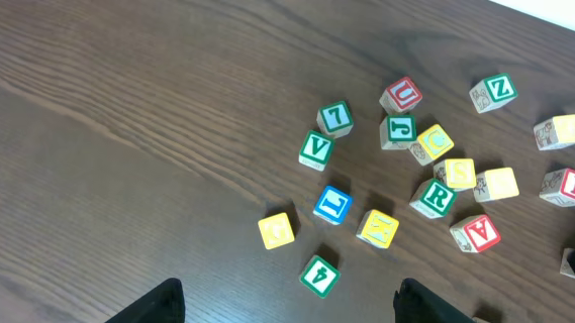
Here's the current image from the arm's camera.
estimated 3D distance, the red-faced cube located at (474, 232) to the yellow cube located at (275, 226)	0.200 m
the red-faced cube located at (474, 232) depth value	0.327 m
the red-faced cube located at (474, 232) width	0.039 m
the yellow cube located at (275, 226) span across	0.029 m
